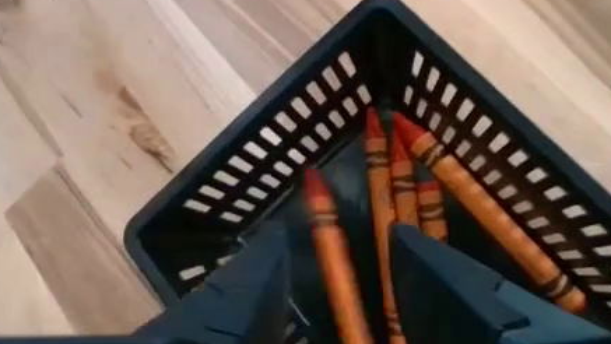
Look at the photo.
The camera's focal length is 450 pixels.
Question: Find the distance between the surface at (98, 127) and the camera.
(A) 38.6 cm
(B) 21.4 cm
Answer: B

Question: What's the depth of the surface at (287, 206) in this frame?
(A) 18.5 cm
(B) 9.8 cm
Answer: A

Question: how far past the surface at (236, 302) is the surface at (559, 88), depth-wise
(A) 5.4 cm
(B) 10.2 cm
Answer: B

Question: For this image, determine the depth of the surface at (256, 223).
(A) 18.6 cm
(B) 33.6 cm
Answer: A

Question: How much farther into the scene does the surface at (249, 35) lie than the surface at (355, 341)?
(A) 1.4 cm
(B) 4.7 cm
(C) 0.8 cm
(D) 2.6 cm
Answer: B

